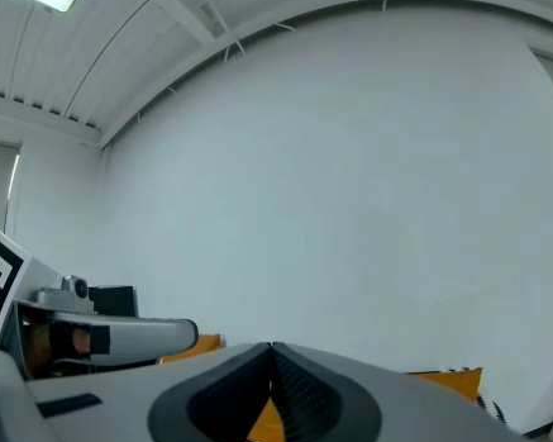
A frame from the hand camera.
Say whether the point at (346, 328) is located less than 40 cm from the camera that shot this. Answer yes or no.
no

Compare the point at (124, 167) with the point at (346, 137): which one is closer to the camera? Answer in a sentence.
The point at (346, 137) is nearer the lens.

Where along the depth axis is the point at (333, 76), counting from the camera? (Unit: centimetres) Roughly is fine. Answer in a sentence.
The depth is 92 cm.

